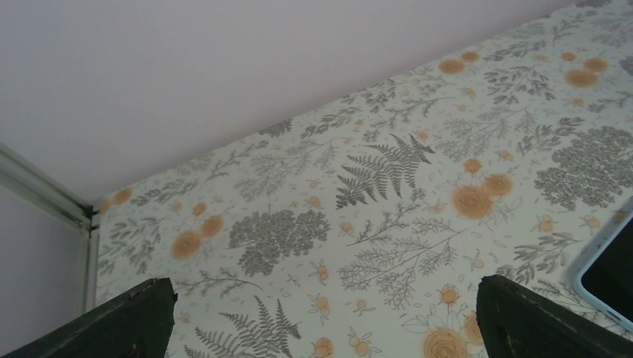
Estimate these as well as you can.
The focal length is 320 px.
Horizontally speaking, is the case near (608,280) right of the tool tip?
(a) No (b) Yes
(b) Yes
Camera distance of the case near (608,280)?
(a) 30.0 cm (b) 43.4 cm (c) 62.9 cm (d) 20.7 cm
(a) 30.0 cm
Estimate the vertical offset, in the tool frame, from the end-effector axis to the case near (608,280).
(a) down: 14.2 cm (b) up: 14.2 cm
(a) down: 14.2 cm
